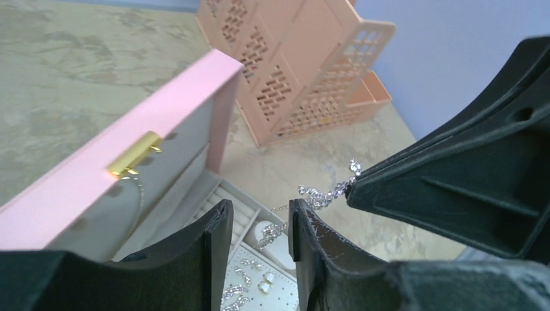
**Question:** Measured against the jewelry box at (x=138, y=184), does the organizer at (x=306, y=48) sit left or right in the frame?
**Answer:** right

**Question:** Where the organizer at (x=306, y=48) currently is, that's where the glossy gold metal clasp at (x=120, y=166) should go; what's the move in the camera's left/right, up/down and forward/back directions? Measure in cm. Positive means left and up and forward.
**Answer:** [-11.5, 14.7, 22.1]

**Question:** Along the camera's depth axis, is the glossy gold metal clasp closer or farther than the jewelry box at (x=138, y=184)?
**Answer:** closer

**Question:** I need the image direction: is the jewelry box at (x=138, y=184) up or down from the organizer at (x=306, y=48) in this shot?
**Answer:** down

